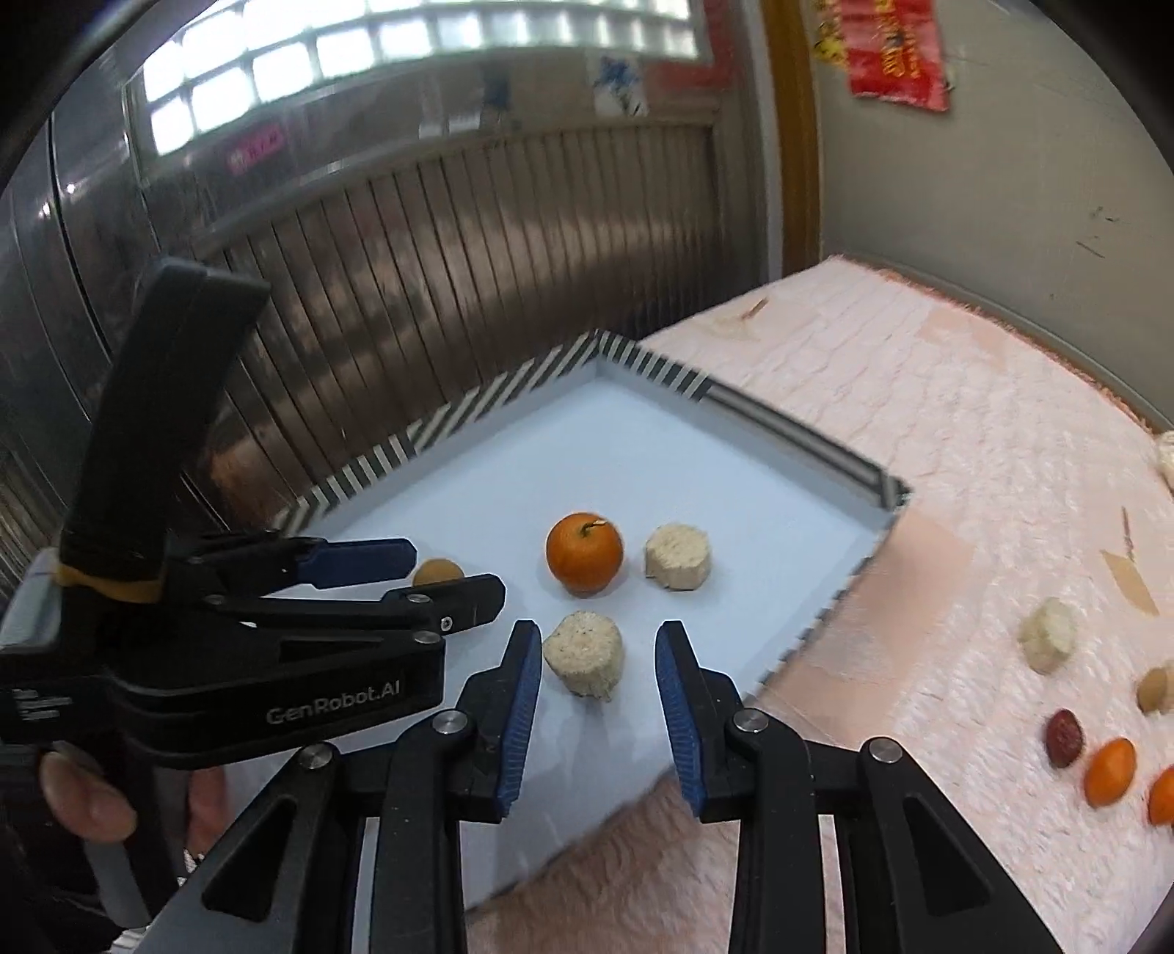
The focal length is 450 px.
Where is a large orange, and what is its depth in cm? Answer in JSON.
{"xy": [585, 548], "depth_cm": 17.7}
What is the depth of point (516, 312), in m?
0.420
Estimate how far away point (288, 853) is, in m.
0.041
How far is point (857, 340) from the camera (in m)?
0.319
